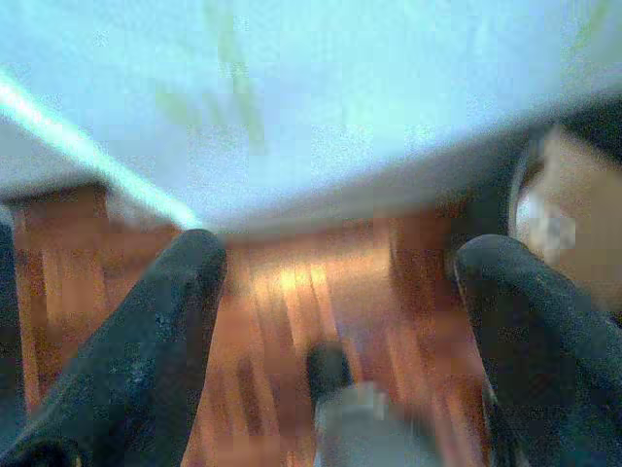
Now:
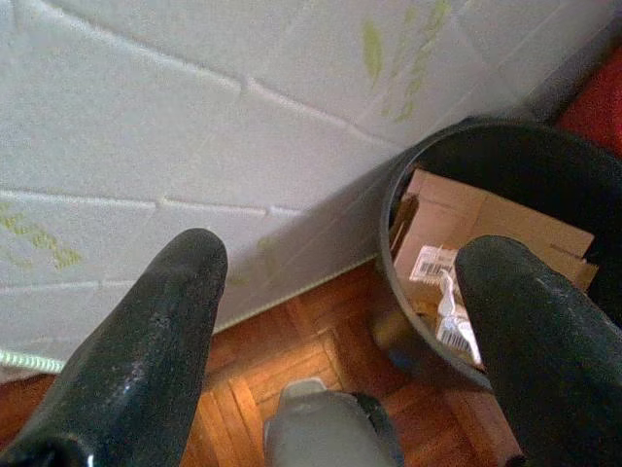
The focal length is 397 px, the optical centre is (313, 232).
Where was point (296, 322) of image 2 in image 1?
[381, 234]
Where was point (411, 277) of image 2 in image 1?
hidden
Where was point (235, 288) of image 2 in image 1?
[346, 198]
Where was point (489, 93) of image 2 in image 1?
out of view
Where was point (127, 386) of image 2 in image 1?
on the gripper
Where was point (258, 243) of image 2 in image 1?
[387, 170]
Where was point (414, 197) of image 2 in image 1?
[546, 158]
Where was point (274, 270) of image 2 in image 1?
[383, 190]
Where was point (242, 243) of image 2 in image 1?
[376, 168]
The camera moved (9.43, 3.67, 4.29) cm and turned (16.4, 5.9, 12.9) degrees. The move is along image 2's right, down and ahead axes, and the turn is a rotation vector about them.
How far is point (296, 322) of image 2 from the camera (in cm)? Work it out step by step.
Same point in image 1: (381, 234)
Lens distortion: small
With the camera's turn undone = (381, 234) rotated by (-16.4, -5.9, -12.9) degrees = (353, 338)
Parallax in x = 353 - 296 = 57 px
Pixels from centre = 353 - 313 = 40 px
Depth = (focal length · move right - pixels from centre · move ahead) / parallax = (397 · 9.43 - 40 · 4.29) / 57 = (3743.71 - 171.6) / 57 = 3572.11 / 57 = 62.7 cm
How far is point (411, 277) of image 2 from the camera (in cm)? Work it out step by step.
Same point in image 1: hidden, so can't triangulate
Depth ≈ 49.3 cm
